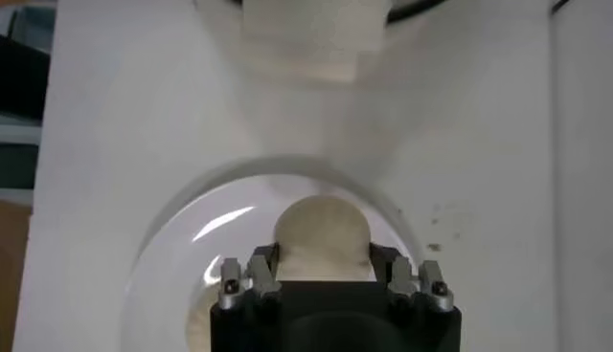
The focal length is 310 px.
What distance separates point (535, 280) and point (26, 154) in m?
1.185

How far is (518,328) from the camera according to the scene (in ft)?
1.318

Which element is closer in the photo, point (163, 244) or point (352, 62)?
point (163, 244)

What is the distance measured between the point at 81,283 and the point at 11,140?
31.23 inches

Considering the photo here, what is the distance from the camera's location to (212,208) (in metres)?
0.352

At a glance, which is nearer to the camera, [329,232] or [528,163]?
[329,232]

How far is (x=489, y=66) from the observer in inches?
16.73

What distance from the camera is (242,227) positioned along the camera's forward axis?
1.198ft

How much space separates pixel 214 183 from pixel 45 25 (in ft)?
3.508

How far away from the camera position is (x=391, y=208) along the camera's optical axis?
39.6 cm

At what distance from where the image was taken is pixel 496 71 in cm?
42.5

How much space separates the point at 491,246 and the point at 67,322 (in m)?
0.518

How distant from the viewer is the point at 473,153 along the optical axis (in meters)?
0.413

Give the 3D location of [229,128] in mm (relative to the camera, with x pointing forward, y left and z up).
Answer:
(384, 99, 60)

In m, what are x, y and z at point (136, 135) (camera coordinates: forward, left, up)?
(0.374, 0.208, 0.050)

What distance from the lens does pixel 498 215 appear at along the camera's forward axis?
410 mm

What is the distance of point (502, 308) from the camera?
402mm

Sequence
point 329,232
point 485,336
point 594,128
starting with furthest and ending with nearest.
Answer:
point 485,336 → point 594,128 → point 329,232

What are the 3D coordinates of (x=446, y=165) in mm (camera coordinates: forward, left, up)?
(408, -178, 15)

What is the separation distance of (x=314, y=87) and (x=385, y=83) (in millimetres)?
93

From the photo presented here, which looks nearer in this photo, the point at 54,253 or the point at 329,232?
the point at 329,232

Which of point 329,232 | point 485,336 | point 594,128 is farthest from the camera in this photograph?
point 485,336

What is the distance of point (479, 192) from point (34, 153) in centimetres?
108.4
